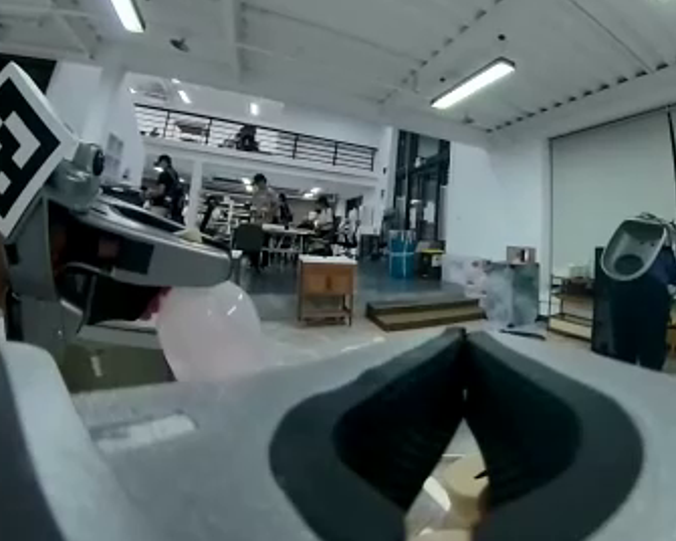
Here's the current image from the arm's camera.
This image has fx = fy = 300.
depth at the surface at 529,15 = 148.8 cm
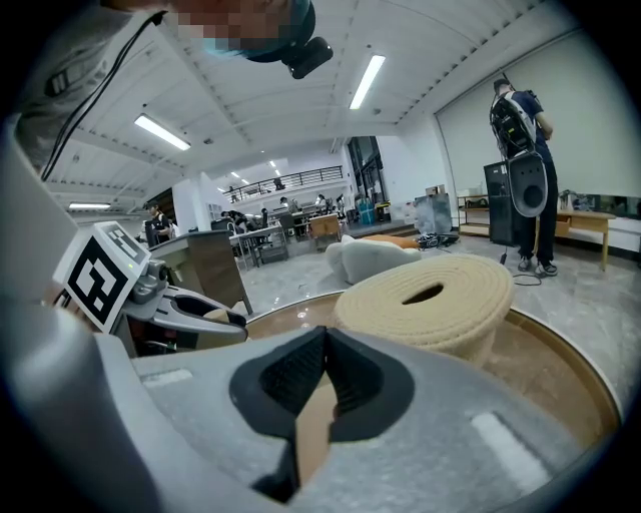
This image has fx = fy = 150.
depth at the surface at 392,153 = 399.0 cm
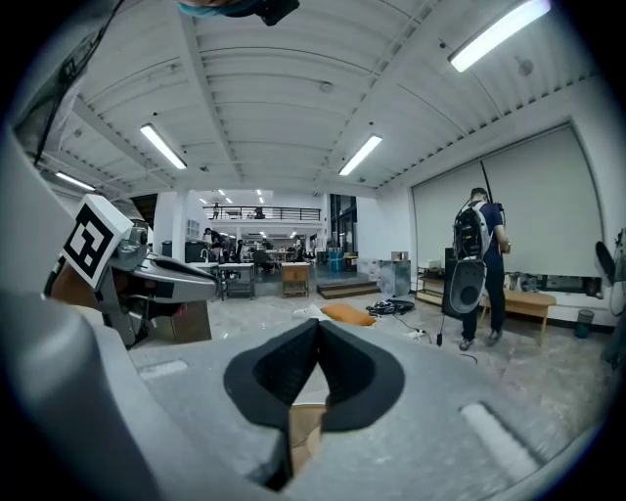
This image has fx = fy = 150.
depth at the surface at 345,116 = 171.5 cm
